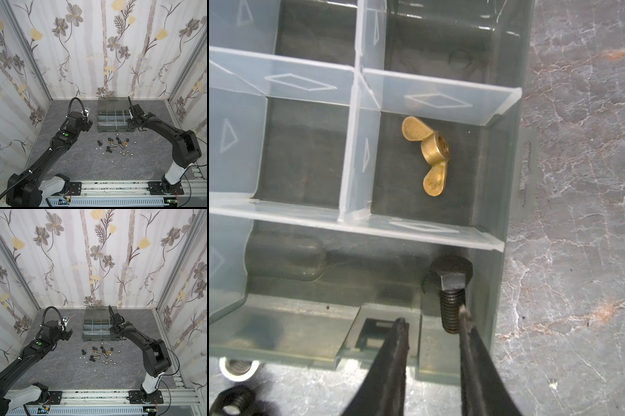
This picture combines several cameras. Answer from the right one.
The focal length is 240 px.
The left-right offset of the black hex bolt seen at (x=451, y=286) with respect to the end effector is one centimetre to the right.
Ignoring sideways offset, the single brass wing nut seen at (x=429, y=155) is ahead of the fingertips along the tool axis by eight centimetres.
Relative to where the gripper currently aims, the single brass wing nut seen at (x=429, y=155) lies zero centimetres to the left and five centimetres up.
